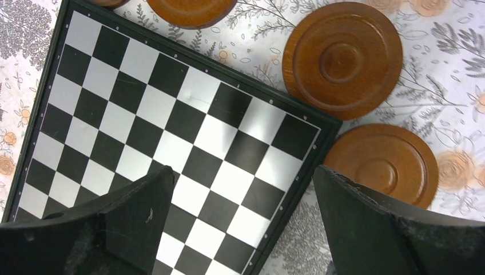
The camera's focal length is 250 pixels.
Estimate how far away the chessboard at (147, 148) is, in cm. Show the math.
Actual size ~ 31.7 cm
Endpoints: (34, 106), (296, 204)
Apparent size = sqrt((296 - 34)**2 + (204 - 106)**2) = 280 px
Depth = focal length * actual size / apparent size = 250 * 31.7 / 280 = 28.3 cm
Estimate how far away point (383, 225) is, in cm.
7.5
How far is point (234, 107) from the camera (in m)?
0.246
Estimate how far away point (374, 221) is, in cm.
8.1
